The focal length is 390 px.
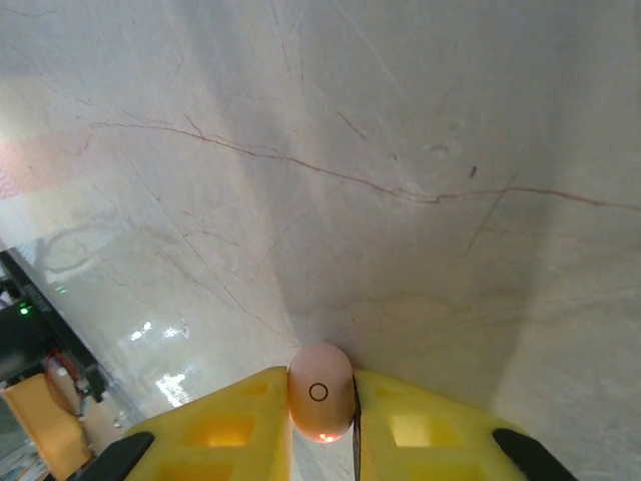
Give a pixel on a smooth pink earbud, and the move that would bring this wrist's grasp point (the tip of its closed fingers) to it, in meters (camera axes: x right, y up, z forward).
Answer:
(321, 393), offset (0.000, 0.002, -0.007)

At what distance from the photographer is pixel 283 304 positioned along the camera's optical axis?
0.102 meters

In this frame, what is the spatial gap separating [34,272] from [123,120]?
1.023 feet

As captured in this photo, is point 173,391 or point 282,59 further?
point 173,391

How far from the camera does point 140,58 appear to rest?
98 millimetres

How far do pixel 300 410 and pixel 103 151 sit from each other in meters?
0.111

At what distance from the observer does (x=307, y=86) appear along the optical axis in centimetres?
6.8

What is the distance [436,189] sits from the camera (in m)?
0.060

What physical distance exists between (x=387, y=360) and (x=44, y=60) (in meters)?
0.153

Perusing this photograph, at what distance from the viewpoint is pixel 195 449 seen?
0.193 ft

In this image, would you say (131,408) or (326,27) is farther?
(131,408)

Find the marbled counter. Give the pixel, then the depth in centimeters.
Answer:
[401,150], 6.1 centimeters

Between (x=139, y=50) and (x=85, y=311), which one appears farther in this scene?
(x=85, y=311)

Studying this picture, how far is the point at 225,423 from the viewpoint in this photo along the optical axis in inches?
2.79

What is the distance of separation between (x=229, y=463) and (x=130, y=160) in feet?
0.335

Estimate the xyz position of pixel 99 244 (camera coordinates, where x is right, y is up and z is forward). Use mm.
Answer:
(-103, -1, 186)

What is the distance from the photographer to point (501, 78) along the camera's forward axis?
4.8 cm

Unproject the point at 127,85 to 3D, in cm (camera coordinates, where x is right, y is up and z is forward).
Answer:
(-5.2, 4.3, 10.8)

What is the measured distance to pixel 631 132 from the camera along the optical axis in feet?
0.138
